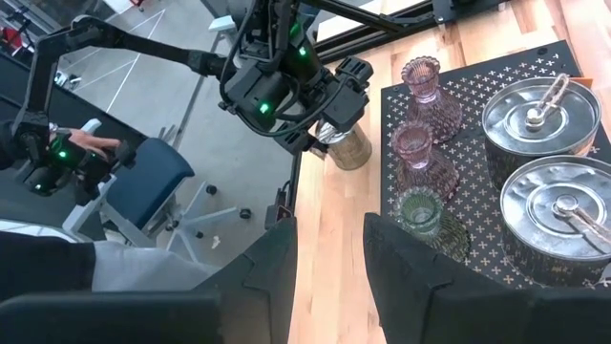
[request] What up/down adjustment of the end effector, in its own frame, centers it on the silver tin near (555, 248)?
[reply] Move 2.4 inches down.
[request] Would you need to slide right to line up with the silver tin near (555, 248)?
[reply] yes
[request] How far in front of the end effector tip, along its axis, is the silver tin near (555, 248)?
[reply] Roughly 3.0 inches ahead of the tips.
